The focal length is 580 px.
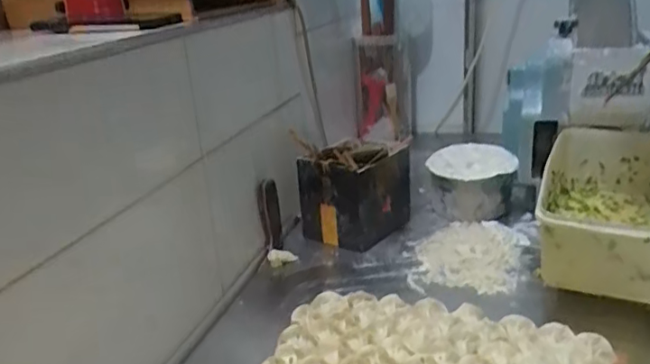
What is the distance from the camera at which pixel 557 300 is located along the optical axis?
0.769 meters

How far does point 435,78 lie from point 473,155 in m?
0.412

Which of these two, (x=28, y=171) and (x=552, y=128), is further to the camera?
(x=552, y=128)

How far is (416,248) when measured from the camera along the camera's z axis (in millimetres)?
872

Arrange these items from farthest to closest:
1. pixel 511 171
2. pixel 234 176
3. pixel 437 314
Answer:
pixel 511 171, pixel 234 176, pixel 437 314

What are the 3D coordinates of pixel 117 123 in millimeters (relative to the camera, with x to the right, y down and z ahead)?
(-283, -80, 790)

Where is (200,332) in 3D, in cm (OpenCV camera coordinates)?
(-15.3, 18.5, 71.2)

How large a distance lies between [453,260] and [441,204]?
16.4 cm

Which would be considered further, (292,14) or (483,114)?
(483,114)

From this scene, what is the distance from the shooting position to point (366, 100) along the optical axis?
126.1 centimetres

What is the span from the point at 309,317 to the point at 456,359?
0.175m

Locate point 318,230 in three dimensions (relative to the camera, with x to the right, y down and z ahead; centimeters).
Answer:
(-1.1, 7.9, 94.6)

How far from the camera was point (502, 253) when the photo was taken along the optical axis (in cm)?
83.1

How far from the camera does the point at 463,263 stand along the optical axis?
2.692 ft

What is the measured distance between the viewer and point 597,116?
2.766 feet

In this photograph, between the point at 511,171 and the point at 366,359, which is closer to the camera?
the point at 366,359

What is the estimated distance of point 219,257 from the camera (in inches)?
35.48

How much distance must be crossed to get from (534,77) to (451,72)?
1.400ft

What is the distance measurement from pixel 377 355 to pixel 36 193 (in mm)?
399

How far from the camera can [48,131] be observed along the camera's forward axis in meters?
0.503

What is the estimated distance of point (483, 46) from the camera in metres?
1.399

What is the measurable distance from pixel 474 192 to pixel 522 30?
0.686m

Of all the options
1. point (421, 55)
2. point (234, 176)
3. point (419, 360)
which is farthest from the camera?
point (421, 55)
